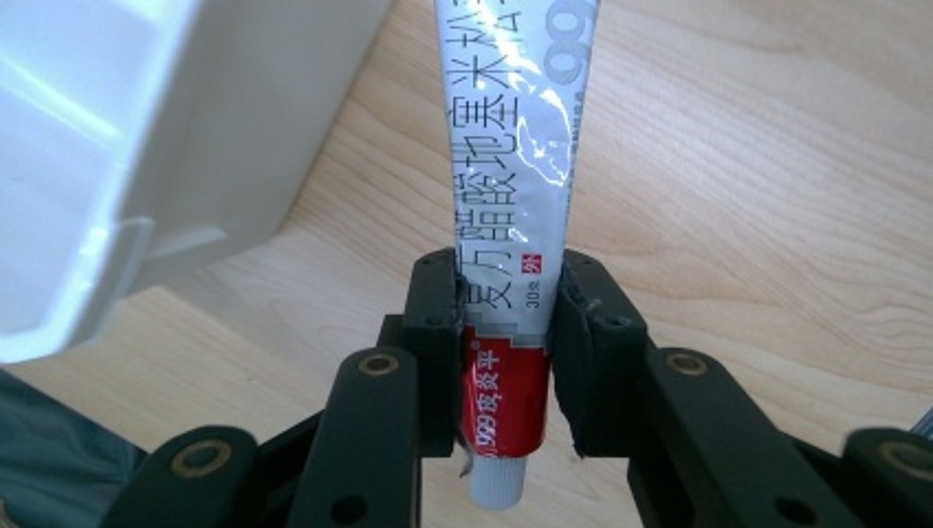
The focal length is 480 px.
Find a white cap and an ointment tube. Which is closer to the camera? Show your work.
White cap: pixel (491, 480), depth ≈ 11.3 cm
Ointment tube: pixel (509, 166), depth ≈ 8.4 cm
Depths: 8.4 < 11.3
Closer to the camera: ointment tube
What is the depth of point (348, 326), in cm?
24.7
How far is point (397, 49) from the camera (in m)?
0.216
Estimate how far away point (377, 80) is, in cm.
22.0
